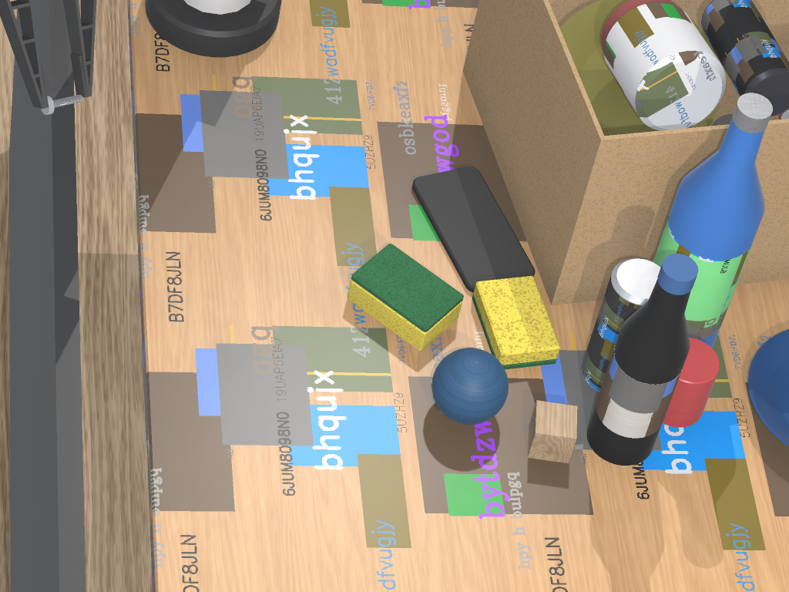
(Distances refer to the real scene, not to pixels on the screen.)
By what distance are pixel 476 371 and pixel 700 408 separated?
0.701ft

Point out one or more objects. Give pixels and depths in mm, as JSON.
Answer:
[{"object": "cube", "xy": [552, 432], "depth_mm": 2281}, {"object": "ball", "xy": [470, 386], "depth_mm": 2270}]

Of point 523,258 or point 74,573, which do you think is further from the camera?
point 523,258

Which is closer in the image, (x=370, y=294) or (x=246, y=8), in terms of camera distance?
(x=370, y=294)

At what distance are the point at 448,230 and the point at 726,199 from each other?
0.31 metres

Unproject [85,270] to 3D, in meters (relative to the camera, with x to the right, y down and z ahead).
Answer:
(-0.396, -0.032, 3.409)

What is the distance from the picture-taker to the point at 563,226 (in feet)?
7.77

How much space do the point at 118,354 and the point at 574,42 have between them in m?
1.04

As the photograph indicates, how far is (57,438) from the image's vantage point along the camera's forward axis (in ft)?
6.85

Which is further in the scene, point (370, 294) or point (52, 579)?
point (370, 294)

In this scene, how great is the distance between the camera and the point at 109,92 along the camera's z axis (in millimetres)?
3618

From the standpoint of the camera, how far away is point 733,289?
2.34 metres

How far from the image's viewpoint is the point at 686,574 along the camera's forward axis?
225.0 centimetres

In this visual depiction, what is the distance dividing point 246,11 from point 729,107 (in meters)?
0.48

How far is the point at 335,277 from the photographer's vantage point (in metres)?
2.40

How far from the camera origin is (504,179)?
251.3cm

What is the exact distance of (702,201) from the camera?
7.385ft

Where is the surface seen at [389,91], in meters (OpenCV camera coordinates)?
(-0.005, -0.197, 2.567)
